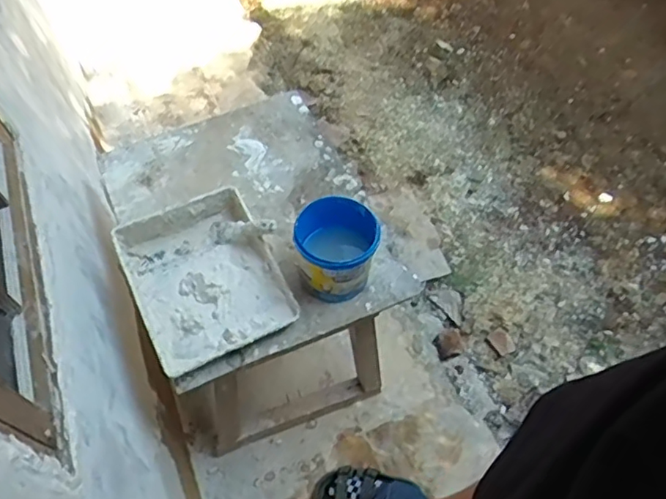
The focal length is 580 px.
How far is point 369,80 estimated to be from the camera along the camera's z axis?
2.632 metres

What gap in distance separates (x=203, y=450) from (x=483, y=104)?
1.830 metres

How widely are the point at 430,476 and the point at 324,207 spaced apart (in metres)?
0.811

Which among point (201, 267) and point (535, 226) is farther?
point (535, 226)

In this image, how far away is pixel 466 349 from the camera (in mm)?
1854

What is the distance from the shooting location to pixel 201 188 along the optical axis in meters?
1.401

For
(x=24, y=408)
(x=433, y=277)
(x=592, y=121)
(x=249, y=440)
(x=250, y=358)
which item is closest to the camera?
(x=24, y=408)

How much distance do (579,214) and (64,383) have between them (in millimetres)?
1901

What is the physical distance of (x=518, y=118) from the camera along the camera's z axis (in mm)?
2488

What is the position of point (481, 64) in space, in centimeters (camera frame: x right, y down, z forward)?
(70.7, -88.0, 274.7)

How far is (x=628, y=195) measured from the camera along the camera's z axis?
7.378ft

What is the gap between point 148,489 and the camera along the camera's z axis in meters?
1.070

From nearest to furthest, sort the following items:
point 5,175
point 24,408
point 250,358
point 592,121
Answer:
point 24,408 < point 5,175 < point 250,358 < point 592,121

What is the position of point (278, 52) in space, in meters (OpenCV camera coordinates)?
(-0.266, -0.956, 2.802)

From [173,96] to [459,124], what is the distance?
1.200 metres

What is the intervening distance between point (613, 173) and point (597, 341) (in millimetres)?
780

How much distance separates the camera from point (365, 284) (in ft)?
4.010

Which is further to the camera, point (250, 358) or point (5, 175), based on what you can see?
point (250, 358)

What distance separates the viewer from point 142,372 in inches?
53.89

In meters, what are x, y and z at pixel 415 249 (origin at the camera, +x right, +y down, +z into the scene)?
(0.293, 0.001, 2.062)

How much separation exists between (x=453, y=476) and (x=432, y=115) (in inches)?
60.38

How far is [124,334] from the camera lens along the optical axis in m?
1.333

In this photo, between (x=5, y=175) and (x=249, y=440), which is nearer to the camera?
(x=5, y=175)
